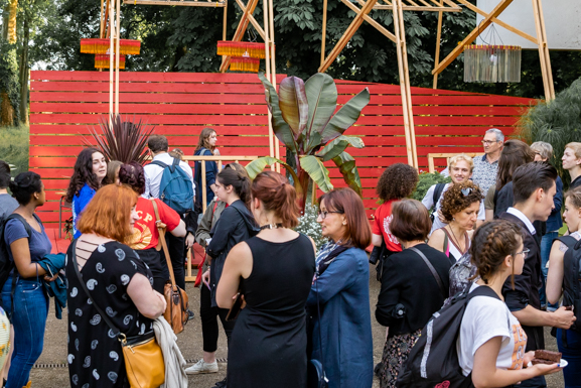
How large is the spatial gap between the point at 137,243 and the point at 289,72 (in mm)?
11090

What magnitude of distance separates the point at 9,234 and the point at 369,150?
397 inches

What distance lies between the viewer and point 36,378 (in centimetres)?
693

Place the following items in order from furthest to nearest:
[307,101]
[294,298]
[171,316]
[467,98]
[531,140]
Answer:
[467,98]
[531,140]
[307,101]
[171,316]
[294,298]

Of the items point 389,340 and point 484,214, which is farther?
point 484,214

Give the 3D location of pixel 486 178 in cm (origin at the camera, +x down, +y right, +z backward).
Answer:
(-17, 210, -902)

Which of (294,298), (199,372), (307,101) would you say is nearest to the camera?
(294,298)

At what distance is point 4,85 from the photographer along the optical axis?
104ft

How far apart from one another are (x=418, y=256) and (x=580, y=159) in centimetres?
345

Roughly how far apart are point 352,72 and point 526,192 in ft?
42.1

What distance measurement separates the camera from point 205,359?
7.18m

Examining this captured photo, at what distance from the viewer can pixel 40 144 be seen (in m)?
13.2

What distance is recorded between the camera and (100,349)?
4269 millimetres

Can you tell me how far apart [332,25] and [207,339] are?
10263 millimetres

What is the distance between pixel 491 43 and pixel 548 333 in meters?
6.49

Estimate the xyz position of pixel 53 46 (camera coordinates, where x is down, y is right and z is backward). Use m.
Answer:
(-6.53, -10.51, -36.67)

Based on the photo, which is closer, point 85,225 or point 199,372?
point 85,225

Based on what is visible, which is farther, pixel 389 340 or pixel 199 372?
pixel 199 372

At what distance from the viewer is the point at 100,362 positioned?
4.27 m

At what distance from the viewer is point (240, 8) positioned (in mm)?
14571

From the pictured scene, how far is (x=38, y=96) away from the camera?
1318cm

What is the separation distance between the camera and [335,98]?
8.41 meters

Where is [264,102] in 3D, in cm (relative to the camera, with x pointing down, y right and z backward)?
(-155, -44, -1406)
